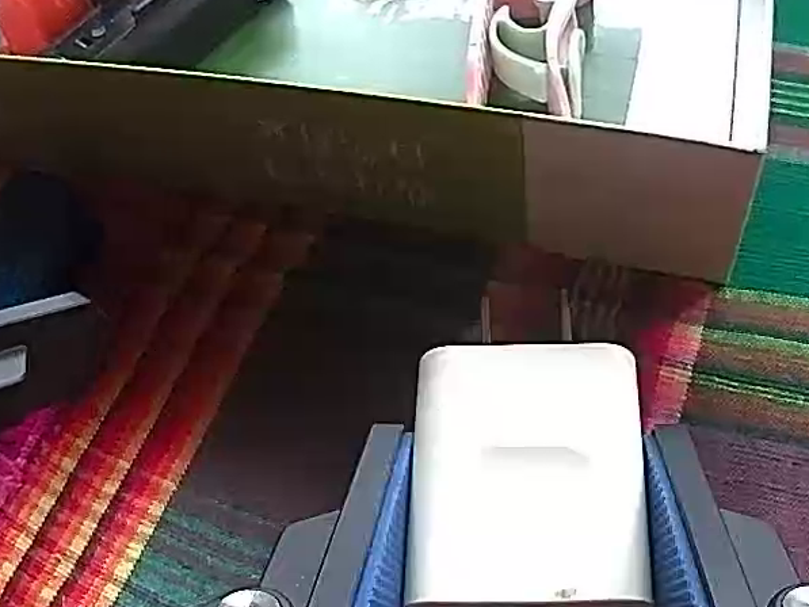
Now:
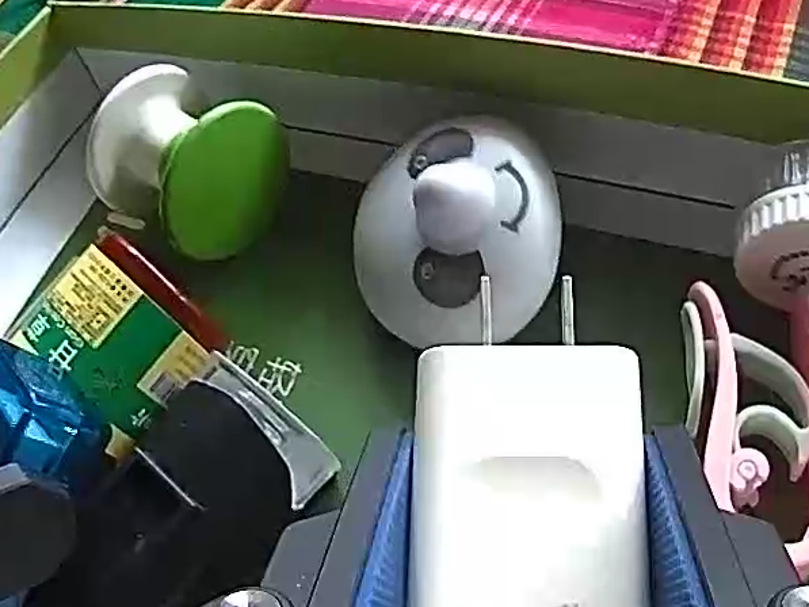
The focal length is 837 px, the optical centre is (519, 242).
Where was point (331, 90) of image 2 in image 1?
out of view
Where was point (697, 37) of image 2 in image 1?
out of view
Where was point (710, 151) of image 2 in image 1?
out of view
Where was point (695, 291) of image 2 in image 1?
out of view
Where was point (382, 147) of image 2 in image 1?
out of view
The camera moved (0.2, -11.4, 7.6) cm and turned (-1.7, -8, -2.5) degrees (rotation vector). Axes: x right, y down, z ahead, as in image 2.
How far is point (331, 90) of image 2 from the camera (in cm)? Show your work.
Same point in image 1: out of view, so can't triangulate
Depth by eye ≈ 17.2 cm
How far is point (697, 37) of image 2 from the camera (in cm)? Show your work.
Same point in image 1: out of view, so can't triangulate
Depth by eye ≈ 19.8 cm
